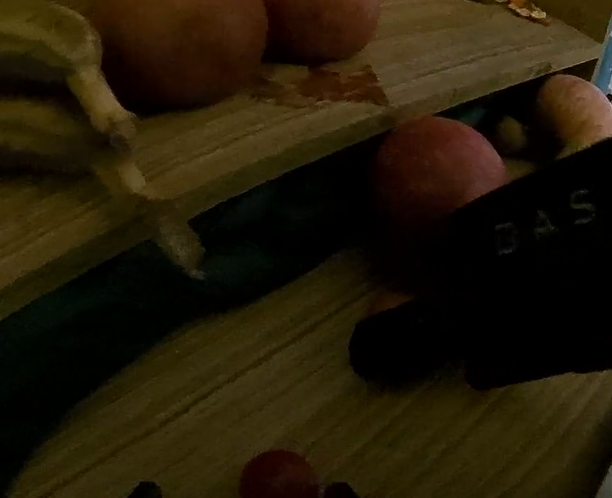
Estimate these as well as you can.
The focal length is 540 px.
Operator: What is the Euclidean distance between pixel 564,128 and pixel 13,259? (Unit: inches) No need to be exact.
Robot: 12 inches
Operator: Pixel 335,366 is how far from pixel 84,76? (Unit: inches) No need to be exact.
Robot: 5 inches
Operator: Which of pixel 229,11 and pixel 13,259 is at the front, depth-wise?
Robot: Pixel 13,259
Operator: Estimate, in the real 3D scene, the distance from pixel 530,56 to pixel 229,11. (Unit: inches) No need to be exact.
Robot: 8 inches
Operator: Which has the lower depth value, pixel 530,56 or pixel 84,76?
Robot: Pixel 84,76
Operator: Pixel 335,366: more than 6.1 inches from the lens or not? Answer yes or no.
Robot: Yes
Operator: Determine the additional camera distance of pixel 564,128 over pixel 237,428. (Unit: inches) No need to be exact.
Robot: 4 inches
